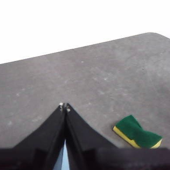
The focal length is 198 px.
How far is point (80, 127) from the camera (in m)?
0.10
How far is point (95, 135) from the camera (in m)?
0.09
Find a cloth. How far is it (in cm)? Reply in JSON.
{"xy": [138, 132], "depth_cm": 50.6}
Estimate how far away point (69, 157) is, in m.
0.10
